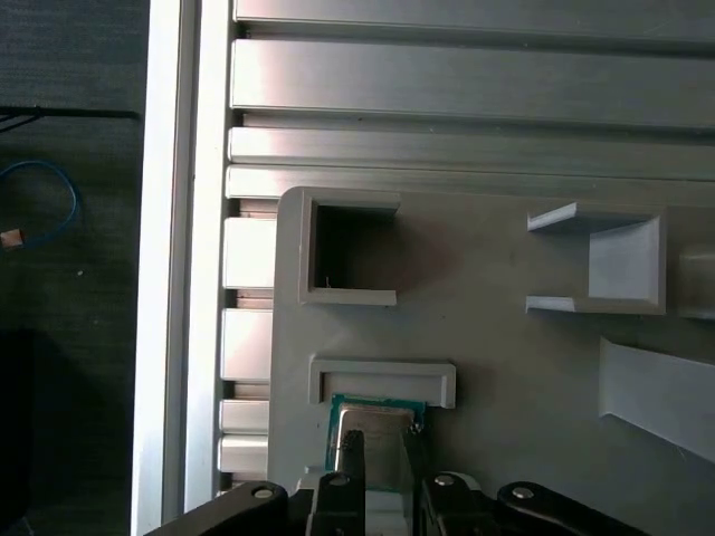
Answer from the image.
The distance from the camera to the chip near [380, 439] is 173 millimeters.
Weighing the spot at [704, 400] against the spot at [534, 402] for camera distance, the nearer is the spot at [704, 400].
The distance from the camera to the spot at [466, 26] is 199 millimeters.
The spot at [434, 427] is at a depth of 188 millimeters.
